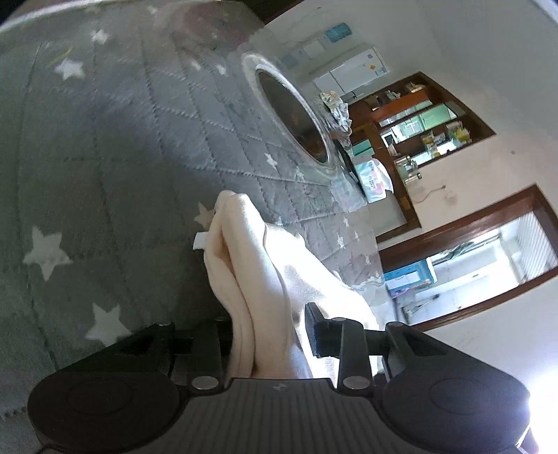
### Range to the spot at pixel (208, 73) in inches? Round it.
10

### Range to the spot at pixel (202, 31) in inches? Round it.
11

### Range to the spot at pixel (479, 156) in inches? Round it.
77

### Range to the spot at pixel (378, 306) in inches? Round it.
17

